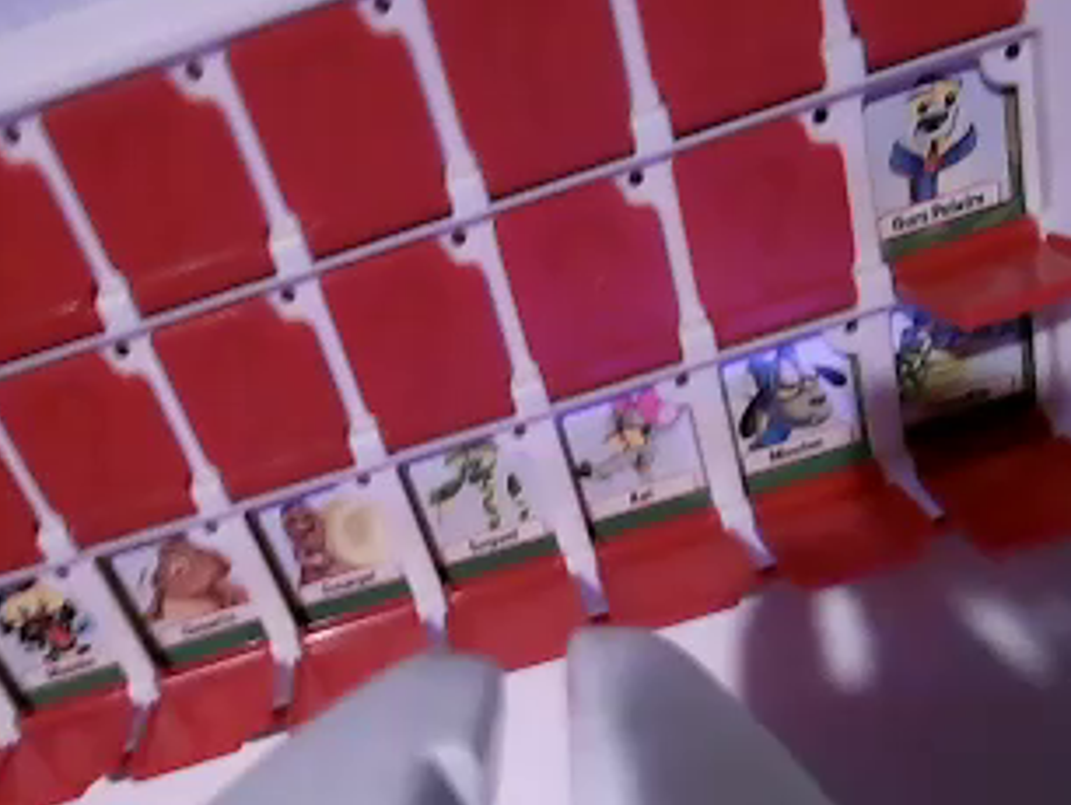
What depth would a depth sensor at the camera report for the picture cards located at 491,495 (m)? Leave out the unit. 0.238
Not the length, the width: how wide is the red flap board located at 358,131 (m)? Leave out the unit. 0.027
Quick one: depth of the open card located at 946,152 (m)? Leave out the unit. 0.207
